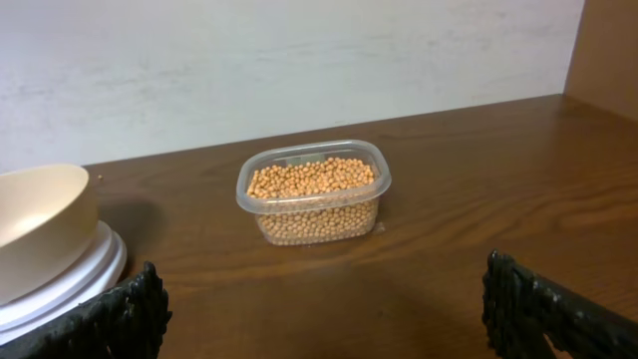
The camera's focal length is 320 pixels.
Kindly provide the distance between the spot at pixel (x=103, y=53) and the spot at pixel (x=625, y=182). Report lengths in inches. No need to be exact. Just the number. 30
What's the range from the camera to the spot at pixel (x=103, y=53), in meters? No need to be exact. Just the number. 0.51
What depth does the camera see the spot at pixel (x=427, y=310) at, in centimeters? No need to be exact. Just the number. 27
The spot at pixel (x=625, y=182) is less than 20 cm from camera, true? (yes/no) No.
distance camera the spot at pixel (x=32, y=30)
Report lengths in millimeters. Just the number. 488
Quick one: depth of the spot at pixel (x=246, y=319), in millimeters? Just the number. 283
